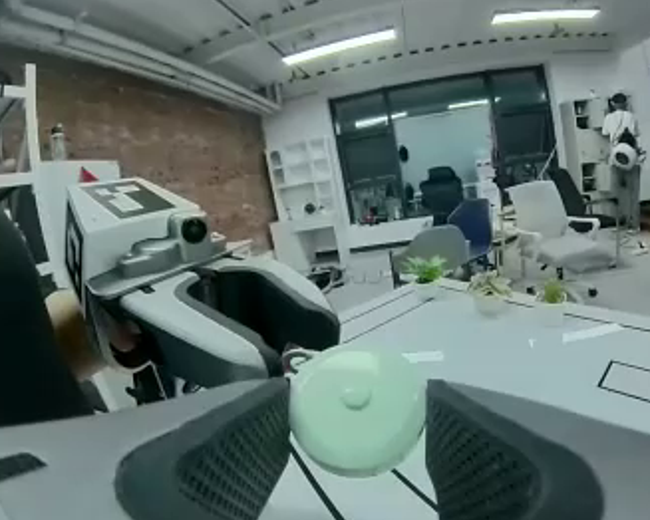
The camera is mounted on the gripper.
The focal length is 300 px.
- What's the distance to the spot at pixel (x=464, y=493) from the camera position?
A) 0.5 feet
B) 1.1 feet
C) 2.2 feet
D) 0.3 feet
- D
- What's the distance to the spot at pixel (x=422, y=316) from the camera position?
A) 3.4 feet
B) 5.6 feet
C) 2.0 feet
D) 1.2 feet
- C
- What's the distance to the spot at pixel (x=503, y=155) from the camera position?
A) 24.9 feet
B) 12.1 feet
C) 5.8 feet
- B
